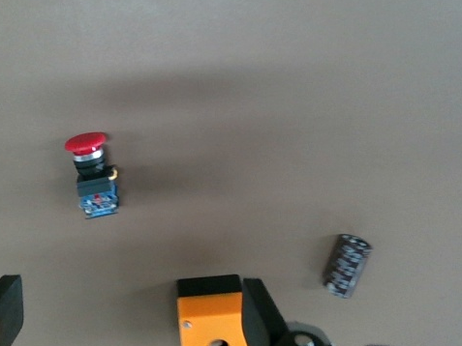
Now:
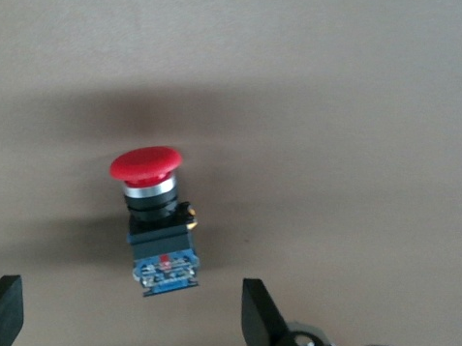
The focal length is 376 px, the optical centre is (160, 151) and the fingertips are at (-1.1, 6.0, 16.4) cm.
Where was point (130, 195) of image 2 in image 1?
[76, 160]
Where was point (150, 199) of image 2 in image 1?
[87, 162]
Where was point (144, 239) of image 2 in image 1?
[84, 185]
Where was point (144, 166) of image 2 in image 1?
[84, 143]
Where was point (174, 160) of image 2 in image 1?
[101, 140]
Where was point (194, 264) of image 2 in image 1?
[114, 200]
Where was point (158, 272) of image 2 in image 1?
[93, 204]
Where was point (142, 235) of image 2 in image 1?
[83, 182]
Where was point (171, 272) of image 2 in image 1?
[101, 204]
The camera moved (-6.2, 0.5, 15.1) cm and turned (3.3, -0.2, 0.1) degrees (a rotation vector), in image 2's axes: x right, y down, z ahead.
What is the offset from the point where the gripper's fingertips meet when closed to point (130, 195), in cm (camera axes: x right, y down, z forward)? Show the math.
Same point in image 1: (76, 160)
Lens distortion: small
With the camera's turn undone = (76, 160) rotated by (-3.3, 0.2, -0.1) degrees = (77, 182)
Disparity in x = 77 - 130 = -53 px
Pixels from centre = 77 - 160 = -83 px
Depth = (focal length · move right - pixels from centre · move ahead) / disparity = (376 · (-6.2) - (-83) · 15.1) / (-53) = (-2331.2 - (-1253.3)) / (-53) = -1077.9 / (-53) = 20.3 cm
Right of the camera = (x - centre x) · depth / focal length = (130 - 160) · 20.3 / 376 = -1.6 cm
Down from the camera = (y - centre y) · depth / focal length = (195 - 151) · 20.3 / 376 = 2.4 cm
Offset = (right, down, depth) - fingertips = (-1.6, 2.4, 20.3) - (-1.1, 6.0, 16.4) = (-0.5, -3.6, 3.9) cm
If I closed now, would that point be between the fingertips? no
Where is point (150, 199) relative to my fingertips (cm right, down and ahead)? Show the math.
Same point in image 1: (87, 162)
Lens distortion: small
With the camera's turn undone = (87, 162) rotated by (-3.3, 0.2, -0.1) degrees = (88, 184)
Disparity in x = 88 - 150 = -62 px
Pixels from centre = 88 - 160 = -72 px
Depth = (focal length · move right - pixels from centre · move ahead) / disparity = (376 · (-6.2) - (-72) · 15.1) / (-62) = (-2331.2 - (-1087.2)) / (-62) = -1244 / (-62) = 20.1 cm
Right of the camera = (x - centre x) · depth / focal length = (150 - 160) · 20.1 / 376 = -0.5 cm
Down from the camera = (y - centre y) · depth / focal length = (199 - 151) · 20.1 / 376 = 2.6 cm
Offset = (right, down, depth) - fingertips = (-0.5, 2.6, 20.1) - (-1.1, 6.0, 16.4) = (0.6, -3.4, 3.7) cm
If I closed now, would that point be between the fingertips? no
